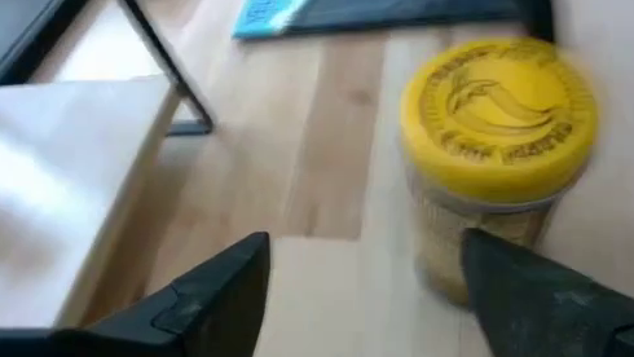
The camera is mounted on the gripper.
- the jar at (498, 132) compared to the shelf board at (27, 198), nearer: The jar
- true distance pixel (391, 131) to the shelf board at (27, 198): 203 mm
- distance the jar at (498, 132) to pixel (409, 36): 212 mm
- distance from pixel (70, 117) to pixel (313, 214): 160 mm
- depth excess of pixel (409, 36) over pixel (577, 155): 197 mm
